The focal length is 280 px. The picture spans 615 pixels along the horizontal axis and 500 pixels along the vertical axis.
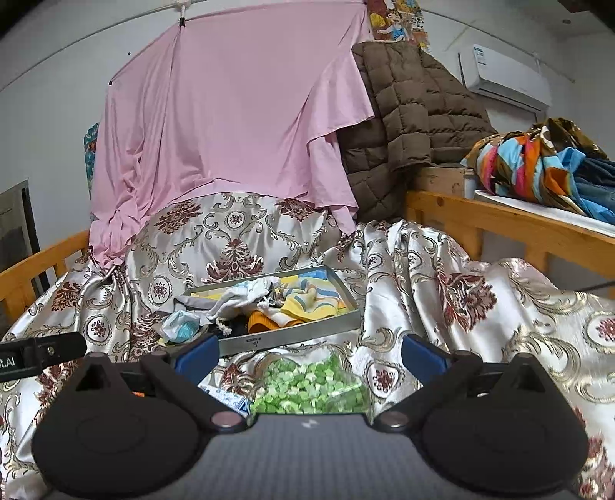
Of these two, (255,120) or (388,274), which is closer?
(388,274)

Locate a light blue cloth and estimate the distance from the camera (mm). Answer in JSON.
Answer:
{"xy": [181, 327], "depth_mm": 427}

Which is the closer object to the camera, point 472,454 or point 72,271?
point 472,454

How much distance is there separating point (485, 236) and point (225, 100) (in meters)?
1.084

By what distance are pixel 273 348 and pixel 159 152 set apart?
1012mm

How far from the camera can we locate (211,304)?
0.521m

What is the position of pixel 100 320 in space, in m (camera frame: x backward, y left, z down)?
(-0.447, 0.419, 0.106)

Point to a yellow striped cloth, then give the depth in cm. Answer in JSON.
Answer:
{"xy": [308, 302], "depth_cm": 50.6}

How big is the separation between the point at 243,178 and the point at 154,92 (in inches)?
24.05

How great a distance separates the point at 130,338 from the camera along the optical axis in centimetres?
45.4

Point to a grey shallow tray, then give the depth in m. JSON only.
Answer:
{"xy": [292, 337], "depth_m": 0.455}

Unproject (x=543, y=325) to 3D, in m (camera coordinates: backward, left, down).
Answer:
(-0.265, -0.293, 0.074)

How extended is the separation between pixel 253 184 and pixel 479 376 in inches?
43.32

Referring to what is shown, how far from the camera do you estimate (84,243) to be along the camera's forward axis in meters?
0.778

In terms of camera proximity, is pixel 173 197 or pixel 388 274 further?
pixel 173 197

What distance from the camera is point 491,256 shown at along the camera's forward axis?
0.521 metres

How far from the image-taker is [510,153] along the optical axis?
1.449 ft

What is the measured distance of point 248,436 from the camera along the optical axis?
50mm

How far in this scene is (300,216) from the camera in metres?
0.806

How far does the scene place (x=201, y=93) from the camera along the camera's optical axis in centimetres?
98.3
